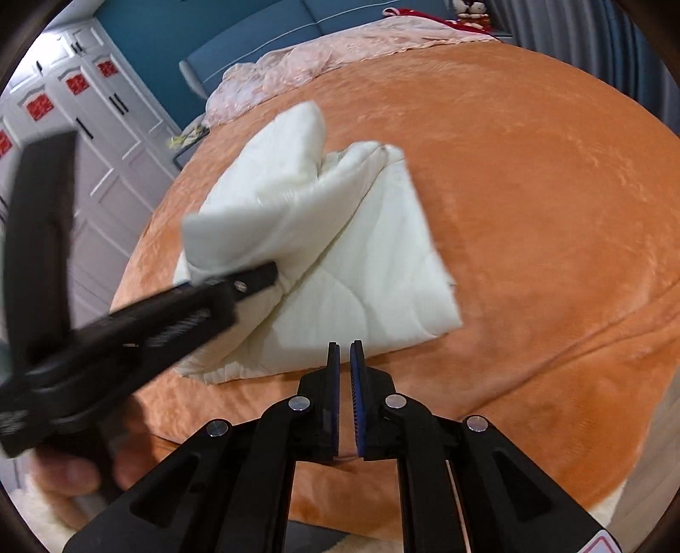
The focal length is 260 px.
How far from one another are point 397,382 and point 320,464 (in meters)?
0.094

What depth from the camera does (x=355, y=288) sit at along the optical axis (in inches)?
6.77

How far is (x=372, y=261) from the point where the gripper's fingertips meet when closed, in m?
0.072

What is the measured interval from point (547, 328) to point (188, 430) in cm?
37.2

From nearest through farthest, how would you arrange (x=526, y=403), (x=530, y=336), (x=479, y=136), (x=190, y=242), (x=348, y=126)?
(x=190, y=242) < (x=526, y=403) < (x=530, y=336) < (x=479, y=136) < (x=348, y=126)

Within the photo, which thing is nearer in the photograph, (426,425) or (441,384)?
(426,425)

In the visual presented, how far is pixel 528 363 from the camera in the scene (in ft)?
0.493

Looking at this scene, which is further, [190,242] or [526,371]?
[526,371]

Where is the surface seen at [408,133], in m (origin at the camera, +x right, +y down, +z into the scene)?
(0.112, -0.251, 0.372)

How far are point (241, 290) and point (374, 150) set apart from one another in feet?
0.515

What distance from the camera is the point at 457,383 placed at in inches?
6.59

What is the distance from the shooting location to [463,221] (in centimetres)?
23.9

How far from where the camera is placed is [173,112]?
1.495m

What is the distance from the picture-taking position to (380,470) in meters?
0.159

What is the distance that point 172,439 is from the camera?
0.240 m

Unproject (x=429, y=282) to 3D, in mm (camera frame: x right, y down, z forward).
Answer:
(54, -2, 154)

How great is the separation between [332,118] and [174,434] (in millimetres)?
683

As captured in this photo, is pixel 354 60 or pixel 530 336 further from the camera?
pixel 354 60

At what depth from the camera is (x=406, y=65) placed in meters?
0.674

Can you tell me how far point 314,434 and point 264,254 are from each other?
104 millimetres

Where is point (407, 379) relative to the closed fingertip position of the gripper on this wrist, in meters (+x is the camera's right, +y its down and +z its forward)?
(0.049, 0.033, 0.055)

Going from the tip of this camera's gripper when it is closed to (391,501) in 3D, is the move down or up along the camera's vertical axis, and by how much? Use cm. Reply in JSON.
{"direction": "down", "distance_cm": 11.8}

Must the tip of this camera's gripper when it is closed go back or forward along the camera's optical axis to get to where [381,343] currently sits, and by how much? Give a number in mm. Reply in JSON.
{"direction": "forward", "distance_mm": 32}

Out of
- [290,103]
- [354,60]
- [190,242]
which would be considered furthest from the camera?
[354,60]

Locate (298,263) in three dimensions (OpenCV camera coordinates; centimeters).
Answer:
(-2.7, -1.4, 16.8)

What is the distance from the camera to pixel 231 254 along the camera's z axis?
0.130 m

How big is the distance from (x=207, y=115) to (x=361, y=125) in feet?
4.533
